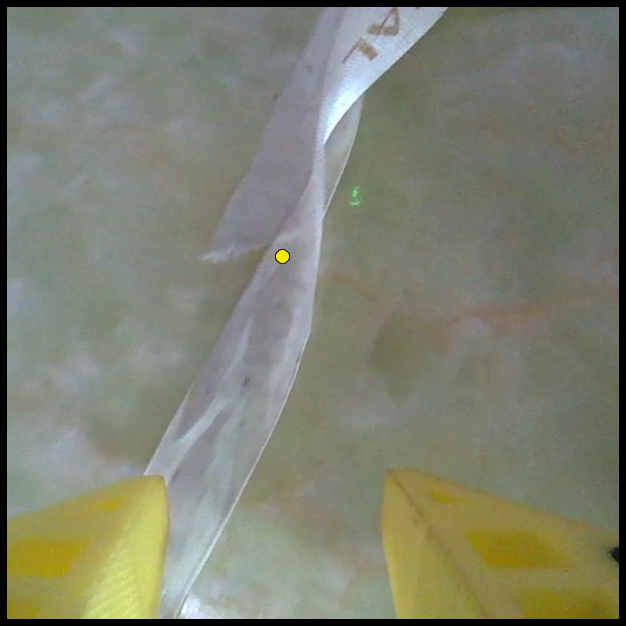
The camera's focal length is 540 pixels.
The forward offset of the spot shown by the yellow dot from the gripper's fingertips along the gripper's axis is 6.1 centimetres.
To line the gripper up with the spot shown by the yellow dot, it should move 0.3 centimetres to the right and 2.1 centimetres up.
